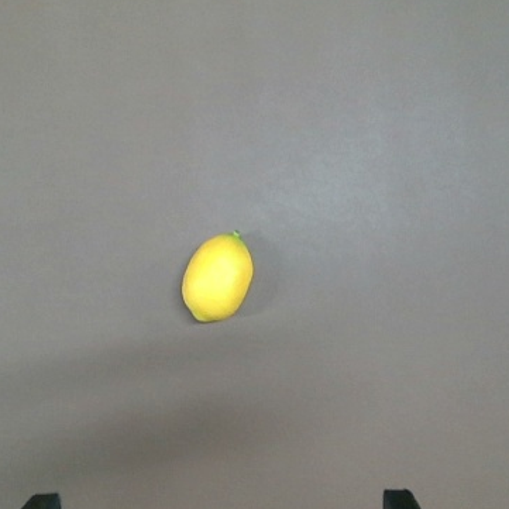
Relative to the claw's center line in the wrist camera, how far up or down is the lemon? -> Estimate: 4.8 centimetres up.
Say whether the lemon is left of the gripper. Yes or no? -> yes
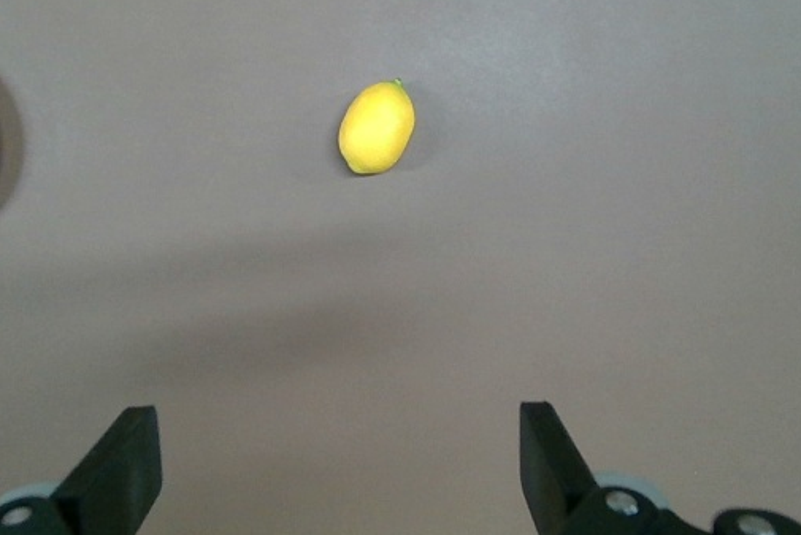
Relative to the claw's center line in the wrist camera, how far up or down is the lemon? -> Estimate: 7.4 centimetres up.
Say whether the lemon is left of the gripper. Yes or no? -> no
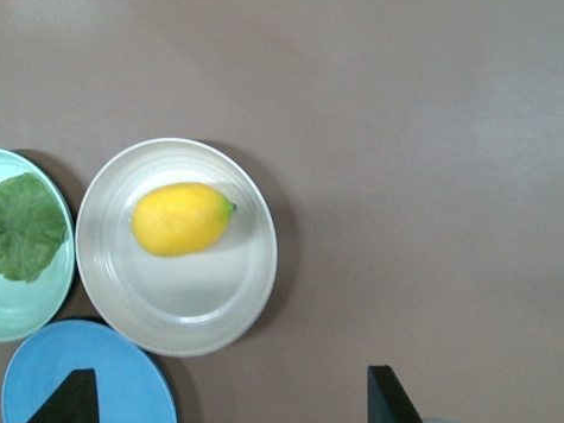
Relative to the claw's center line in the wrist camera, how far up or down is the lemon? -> Estimate: 2.3 centimetres up.
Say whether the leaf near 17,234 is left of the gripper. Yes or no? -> yes
